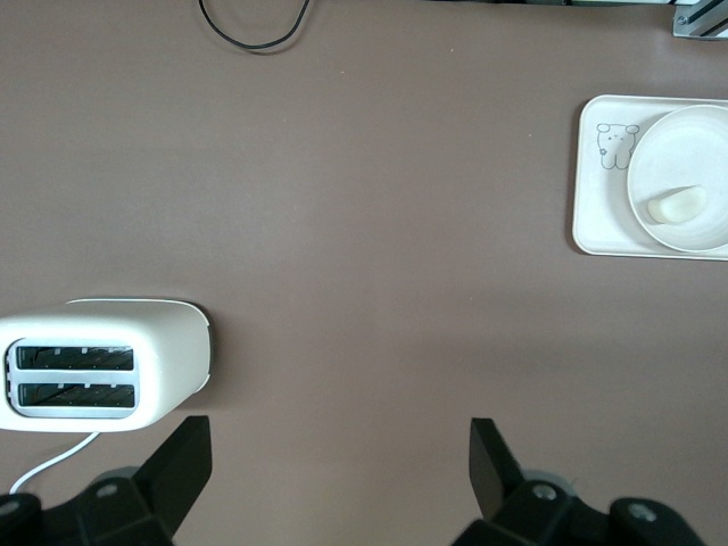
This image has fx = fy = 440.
Between the spot located at (675, 206) and the cream two-slot toaster located at (102, 365), what's the distance? Answer in a sentence.
Answer: Going straight from the spot located at (675, 206) to the cream two-slot toaster located at (102, 365) covers 763 mm.
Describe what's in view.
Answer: A white toaster sits on the left and a white tray holding a round dish with a small white piece on it is at the upper right, with black gripper fingers along the bottom edge.
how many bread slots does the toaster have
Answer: The toaster has two slots.
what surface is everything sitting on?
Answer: A plain grey-brown tabletop
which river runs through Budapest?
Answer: The Danube runs through Budapest.
